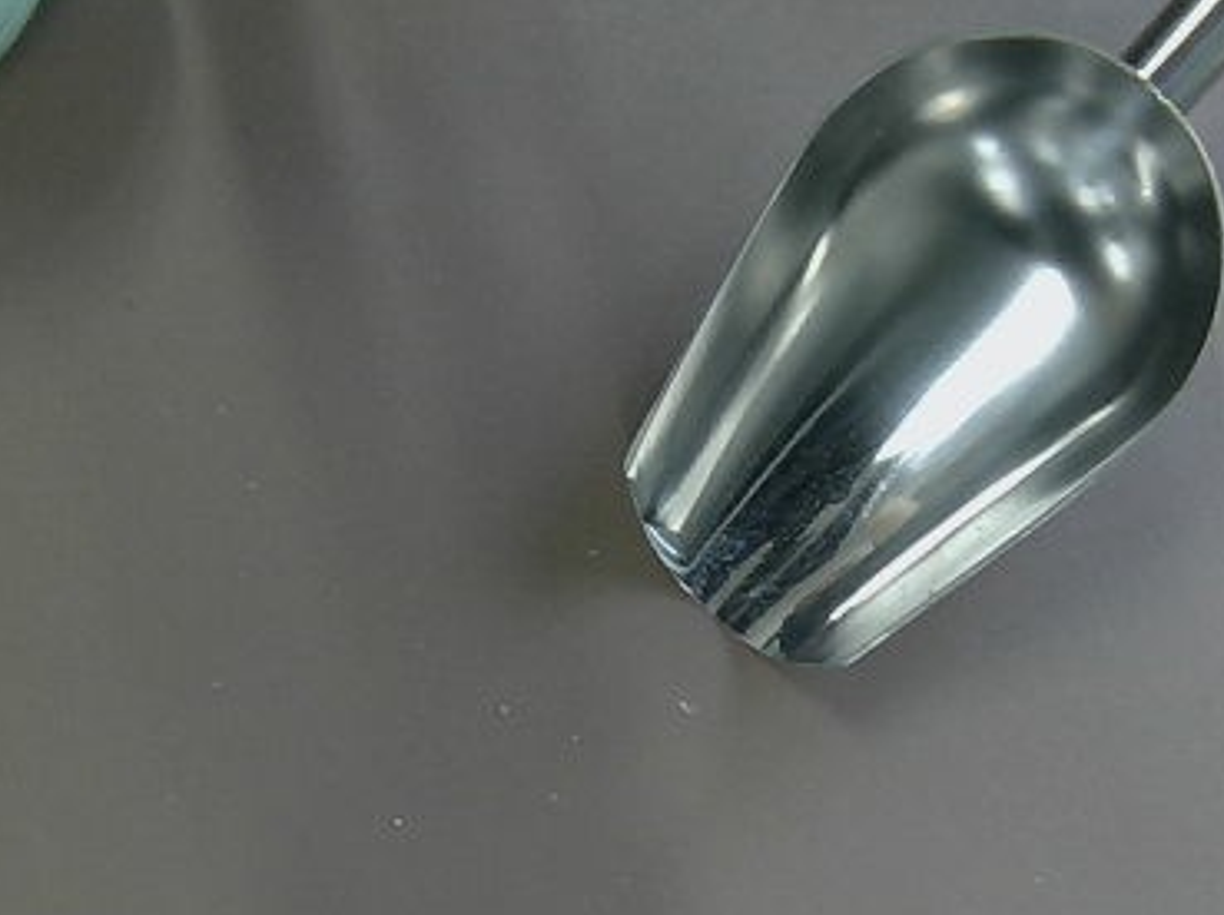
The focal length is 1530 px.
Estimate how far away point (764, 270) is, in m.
0.340
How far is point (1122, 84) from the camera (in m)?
0.320
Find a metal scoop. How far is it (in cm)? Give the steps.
Location: (973, 290)
Endpoints: (887, 70), (1190, 372)
Span in pixels = sqrt((1190 - 887)**2 + (372 - 70)**2) = 428 px
Real span ~ 9.2 cm
Distance = focal length * real span / span in pixels = 1530 * 9.2 / 428 = 32.9 cm
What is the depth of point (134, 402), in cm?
38.0
